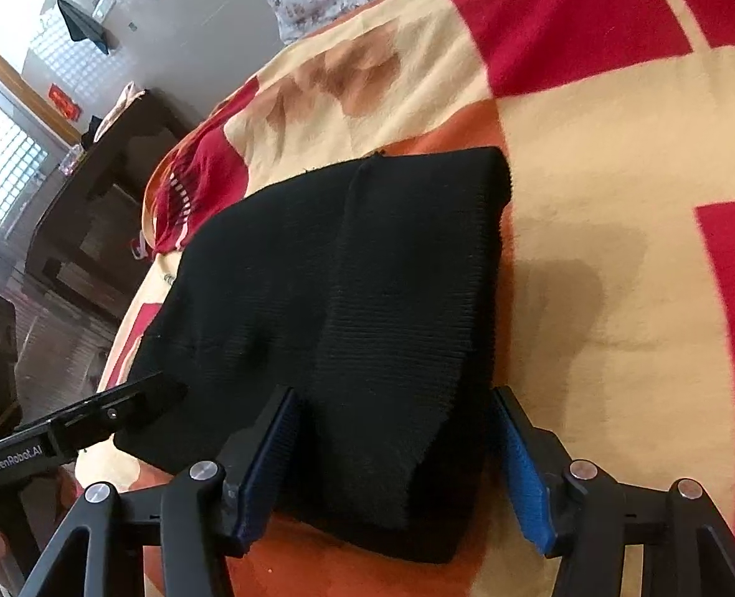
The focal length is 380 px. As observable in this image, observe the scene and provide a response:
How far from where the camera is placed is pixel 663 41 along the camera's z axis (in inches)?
4.86

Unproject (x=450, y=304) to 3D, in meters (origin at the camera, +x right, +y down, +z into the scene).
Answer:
(0.022, 0.002, 0.103)

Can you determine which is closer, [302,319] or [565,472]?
[565,472]

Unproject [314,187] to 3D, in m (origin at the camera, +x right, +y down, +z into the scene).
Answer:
(-0.021, -0.045, 0.150)

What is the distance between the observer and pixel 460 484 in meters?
0.101

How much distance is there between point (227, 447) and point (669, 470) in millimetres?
124

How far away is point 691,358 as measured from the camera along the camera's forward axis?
0.089 m

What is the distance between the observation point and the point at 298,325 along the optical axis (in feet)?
0.451

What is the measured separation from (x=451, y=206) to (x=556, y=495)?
3.29 inches

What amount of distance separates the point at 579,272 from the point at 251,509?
0.434ft

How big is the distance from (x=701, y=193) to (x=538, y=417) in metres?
0.114

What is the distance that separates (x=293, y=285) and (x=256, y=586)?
13.8cm

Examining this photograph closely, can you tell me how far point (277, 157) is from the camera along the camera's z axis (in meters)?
0.320

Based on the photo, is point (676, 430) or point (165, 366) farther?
point (165, 366)

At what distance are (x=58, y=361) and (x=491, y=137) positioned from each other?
2.496 m

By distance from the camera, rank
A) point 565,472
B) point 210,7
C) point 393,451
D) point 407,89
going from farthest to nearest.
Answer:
point 210,7, point 407,89, point 393,451, point 565,472

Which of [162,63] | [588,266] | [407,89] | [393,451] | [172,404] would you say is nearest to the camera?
[393,451]

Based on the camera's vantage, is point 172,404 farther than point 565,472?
Yes

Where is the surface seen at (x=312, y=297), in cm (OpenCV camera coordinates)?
(-2.0, 0.0, 13.7)

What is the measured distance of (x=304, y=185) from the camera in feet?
0.503

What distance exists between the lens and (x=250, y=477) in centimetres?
7.6

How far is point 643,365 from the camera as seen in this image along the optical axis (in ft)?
0.325

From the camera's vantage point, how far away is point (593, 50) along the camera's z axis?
0.149 metres
